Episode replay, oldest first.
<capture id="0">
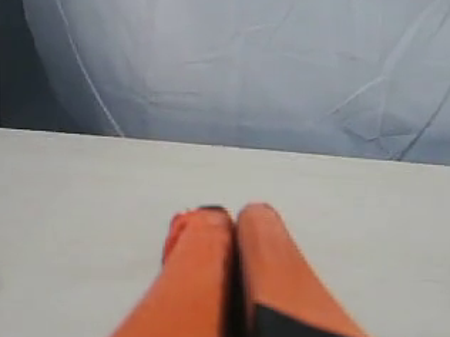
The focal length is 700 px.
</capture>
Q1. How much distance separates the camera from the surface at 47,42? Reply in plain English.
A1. Its depth is about 79.5 centimeters.

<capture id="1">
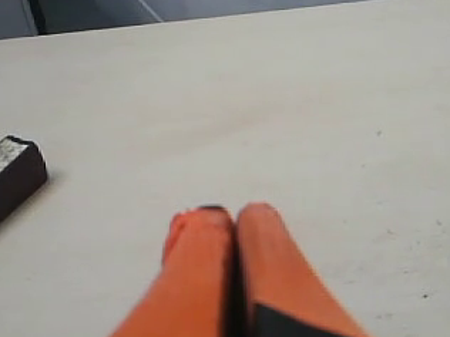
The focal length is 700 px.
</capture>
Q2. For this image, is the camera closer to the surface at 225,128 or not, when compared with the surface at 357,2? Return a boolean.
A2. true

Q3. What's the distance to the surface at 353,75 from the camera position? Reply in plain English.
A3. About 54.1 centimeters.

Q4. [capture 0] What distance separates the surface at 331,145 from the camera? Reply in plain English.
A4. It's 74.4 centimeters away.

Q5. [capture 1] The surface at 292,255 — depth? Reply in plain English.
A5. That's 10.0 centimeters.

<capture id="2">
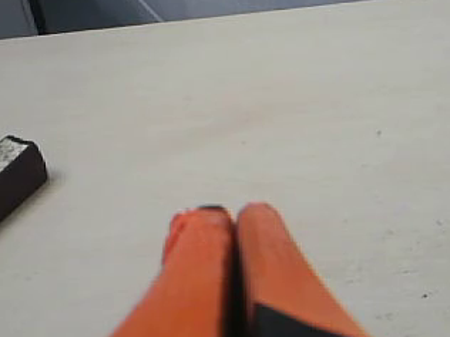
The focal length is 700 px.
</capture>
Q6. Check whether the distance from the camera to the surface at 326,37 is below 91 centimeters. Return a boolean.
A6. true

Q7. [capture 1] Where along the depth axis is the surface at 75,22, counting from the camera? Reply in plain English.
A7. About 105.1 centimeters.

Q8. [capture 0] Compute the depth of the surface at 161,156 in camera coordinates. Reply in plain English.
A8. The depth is 65.9 centimeters.

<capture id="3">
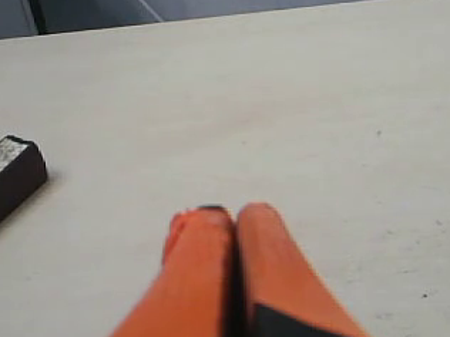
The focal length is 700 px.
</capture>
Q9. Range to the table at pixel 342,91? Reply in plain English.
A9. The depth is 52.2 centimeters.

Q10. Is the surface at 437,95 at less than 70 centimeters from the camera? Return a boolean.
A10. true

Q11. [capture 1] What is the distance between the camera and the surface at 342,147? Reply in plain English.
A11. Depth: 46.6 centimeters.

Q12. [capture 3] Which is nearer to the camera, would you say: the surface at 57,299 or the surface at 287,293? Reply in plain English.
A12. Looks like the surface at 287,293.

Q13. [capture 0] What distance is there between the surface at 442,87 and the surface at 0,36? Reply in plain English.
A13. I'd say 63.8 centimeters.

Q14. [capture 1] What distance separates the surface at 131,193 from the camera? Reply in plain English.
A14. It's roughly 45.5 centimeters from the lens.

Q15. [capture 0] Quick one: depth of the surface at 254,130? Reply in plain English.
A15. 73.7 centimeters.

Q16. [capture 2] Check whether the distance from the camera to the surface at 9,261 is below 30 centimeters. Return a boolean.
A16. false

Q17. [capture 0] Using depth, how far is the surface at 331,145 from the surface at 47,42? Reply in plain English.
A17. The distance is about 34.3 centimeters.

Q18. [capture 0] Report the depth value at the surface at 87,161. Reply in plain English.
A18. It's about 64.0 centimeters away.

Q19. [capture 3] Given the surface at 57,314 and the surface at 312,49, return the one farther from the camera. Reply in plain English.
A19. The surface at 312,49 is further away.

